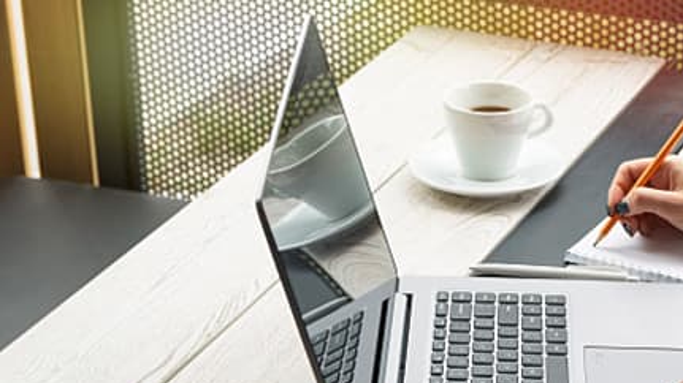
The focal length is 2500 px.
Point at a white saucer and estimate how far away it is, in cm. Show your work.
Position in the image: (454, 182)
Opposite edges: (409, 170), (561, 170)
Size in the image = 561 − 409 = 152 px
Actual size ≈ 12.6 cm
Depth = focal length × actual size / size in the image = 2500 × 12.6 / 152 = 207.2 cm
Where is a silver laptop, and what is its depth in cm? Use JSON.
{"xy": [476, 358], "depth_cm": 177.5}
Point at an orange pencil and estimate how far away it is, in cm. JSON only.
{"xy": [666, 149], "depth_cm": 196.1}
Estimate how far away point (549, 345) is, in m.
1.797
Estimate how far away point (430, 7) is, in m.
2.423
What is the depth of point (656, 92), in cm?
226.5
